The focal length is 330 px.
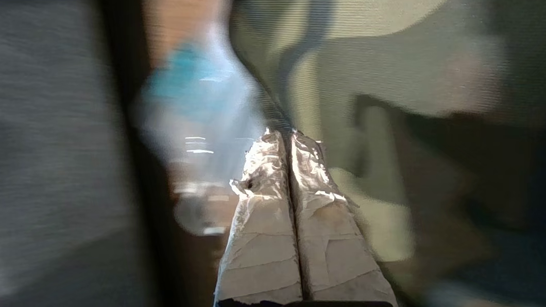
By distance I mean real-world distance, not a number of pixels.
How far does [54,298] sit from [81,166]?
18.5 centimetres

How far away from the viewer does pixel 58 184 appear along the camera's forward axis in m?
0.406

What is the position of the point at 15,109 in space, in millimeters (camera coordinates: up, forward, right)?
(49, 351, -287)

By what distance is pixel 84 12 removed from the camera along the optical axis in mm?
398

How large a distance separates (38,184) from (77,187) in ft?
0.161

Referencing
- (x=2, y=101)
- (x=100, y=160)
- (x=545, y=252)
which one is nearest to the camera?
(x=545, y=252)

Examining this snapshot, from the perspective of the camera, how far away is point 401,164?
20.1 centimetres

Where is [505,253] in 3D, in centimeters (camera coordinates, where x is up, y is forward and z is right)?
(-5.6, 18.6, 12.9)

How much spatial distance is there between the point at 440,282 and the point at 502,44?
141 millimetres

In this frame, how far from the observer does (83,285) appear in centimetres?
46.7

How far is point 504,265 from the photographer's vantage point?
7.39 inches

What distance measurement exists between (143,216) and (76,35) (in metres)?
0.296

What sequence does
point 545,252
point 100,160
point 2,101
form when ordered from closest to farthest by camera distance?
1. point 545,252
2. point 2,101
3. point 100,160

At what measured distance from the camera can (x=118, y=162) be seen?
483 millimetres

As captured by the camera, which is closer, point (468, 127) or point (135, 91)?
point (468, 127)

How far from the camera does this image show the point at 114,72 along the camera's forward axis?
0.450 m

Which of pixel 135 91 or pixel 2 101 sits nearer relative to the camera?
pixel 2 101

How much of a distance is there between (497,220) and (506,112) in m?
0.059

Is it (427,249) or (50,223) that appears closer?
(427,249)

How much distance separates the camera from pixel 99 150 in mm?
449

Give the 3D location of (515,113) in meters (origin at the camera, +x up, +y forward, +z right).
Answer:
(0.019, 0.166, 0.118)

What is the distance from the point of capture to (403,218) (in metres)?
0.212

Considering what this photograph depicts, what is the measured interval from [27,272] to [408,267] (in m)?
0.440
